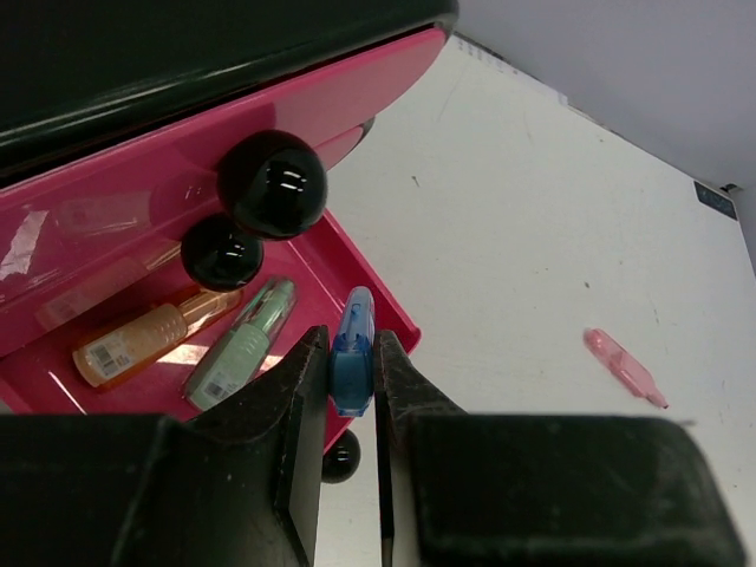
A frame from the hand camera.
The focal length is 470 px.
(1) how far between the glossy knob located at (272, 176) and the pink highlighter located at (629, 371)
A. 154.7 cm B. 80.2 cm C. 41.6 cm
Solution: C. 41.6 cm
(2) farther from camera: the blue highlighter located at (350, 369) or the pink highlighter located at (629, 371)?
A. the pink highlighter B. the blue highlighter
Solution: A. the pink highlighter
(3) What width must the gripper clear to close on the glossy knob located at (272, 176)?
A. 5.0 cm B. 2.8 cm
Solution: B. 2.8 cm
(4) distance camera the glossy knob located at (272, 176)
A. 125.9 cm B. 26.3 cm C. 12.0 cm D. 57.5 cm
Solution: C. 12.0 cm
